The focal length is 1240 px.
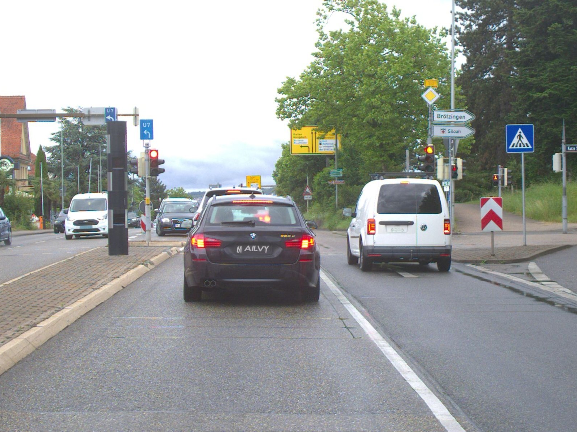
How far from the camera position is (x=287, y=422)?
26.6ft

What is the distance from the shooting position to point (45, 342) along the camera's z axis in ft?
38.4

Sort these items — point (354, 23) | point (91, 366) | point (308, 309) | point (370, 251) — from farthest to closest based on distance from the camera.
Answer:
1. point (354, 23)
2. point (370, 251)
3. point (308, 309)
4. point (91, 366)

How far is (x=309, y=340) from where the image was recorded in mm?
12678

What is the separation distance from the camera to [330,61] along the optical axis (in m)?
71.7

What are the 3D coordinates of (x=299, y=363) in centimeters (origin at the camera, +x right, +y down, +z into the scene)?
(10, 131, 1098)

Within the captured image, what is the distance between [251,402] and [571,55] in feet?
240

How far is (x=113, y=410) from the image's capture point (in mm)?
8346

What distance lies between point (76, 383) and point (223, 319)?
4836 mm

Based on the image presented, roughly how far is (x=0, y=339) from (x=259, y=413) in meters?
3.84

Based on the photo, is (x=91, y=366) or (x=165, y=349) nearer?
(x=91, y=366)

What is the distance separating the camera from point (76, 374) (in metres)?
9.96

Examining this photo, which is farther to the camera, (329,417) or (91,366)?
(91,366)

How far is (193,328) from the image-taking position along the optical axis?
13.7 metres

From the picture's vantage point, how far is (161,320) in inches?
566

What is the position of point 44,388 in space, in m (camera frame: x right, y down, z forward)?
(-1.85, 1.30, 9.34)

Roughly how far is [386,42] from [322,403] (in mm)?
64499

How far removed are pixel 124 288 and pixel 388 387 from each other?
373 inches

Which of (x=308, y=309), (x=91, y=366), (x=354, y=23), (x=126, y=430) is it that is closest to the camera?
(x=126, y=430)

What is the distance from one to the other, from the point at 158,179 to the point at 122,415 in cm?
2965

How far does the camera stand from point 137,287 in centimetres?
1910

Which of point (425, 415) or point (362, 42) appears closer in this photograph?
point (425, 415)

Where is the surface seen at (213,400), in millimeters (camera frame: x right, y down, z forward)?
(-542, 1323, 8919)
